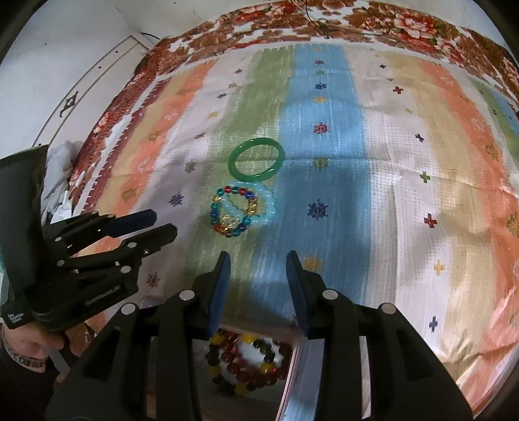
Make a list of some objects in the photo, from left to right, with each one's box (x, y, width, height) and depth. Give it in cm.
- colorful beaded bracelet: [205, 330, 87, 66]; 16.7 cm
- colorful beaded bracelet: [210, 185, 47, 53]; 22.9 cm
- green bangle: [228, 138, 57, 44]; 24.0 cm

